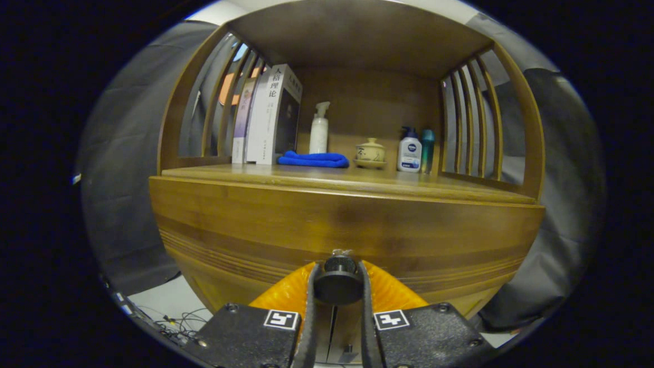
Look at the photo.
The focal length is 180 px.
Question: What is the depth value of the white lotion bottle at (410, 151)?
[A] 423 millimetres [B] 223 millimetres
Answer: A

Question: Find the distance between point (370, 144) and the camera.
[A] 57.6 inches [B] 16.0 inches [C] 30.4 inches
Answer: B

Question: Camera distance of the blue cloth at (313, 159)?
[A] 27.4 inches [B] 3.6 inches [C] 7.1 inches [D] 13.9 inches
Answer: D

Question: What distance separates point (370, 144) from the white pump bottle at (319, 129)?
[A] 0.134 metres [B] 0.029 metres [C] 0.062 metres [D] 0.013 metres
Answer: A

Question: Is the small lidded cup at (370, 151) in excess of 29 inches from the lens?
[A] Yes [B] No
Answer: B

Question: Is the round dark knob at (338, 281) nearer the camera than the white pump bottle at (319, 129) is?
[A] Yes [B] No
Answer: A

